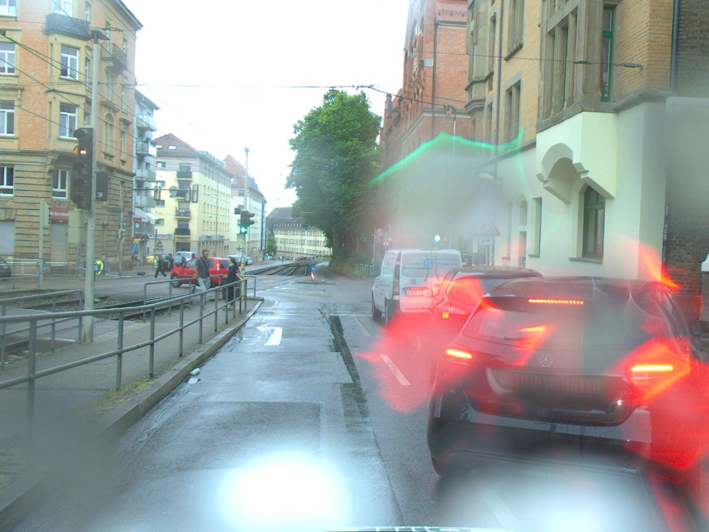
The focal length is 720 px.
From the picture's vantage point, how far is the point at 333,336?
15.1m

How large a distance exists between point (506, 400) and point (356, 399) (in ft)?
12.1

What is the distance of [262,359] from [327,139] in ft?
224

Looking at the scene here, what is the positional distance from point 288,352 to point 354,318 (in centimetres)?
750

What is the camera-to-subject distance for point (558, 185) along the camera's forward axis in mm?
19148

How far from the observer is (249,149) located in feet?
86.0

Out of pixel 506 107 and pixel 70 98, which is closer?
pixel 506 107

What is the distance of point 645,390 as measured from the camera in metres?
4.17

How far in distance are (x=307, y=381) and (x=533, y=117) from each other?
54.1 feet

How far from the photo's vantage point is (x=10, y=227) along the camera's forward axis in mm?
46676

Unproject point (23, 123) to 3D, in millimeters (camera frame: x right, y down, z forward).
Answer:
(-20999, -8604, 46076)

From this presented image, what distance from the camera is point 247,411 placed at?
7376mm

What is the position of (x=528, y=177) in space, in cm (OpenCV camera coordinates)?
(574, -276, 2340)

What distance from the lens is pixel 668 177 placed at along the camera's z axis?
1492cm

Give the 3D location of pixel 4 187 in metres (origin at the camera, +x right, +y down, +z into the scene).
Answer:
(-22.30, -4.79, 46.36)

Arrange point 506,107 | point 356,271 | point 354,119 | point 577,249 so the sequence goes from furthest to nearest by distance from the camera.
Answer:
point 354,119 → point 356,271 → point 506,107 → point 577,249

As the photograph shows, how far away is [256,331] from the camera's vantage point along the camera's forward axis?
15983 millimetres

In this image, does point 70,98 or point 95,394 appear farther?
point 70,98

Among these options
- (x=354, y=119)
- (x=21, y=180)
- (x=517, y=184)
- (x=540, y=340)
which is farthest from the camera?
(x=354, y=119)

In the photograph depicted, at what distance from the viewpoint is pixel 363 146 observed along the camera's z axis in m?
76.7

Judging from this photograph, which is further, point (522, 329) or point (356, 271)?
point (356, 271)

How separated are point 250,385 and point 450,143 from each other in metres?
46.0

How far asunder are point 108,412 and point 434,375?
346 centimetres
